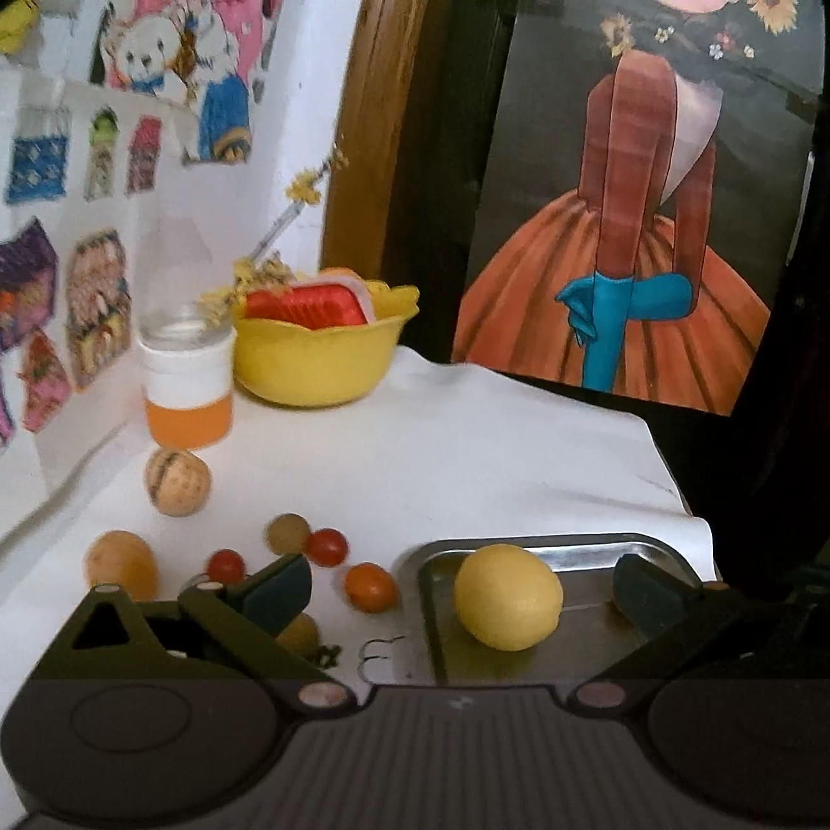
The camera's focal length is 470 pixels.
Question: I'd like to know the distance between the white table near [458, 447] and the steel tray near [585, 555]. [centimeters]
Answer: 16.4cm

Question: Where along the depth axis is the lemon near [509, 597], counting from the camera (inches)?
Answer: 9.0in

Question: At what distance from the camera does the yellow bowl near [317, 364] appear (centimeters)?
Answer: 39.1cm

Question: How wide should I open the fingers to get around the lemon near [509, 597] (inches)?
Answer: 2.3in

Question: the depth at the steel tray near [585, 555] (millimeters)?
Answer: 318mm

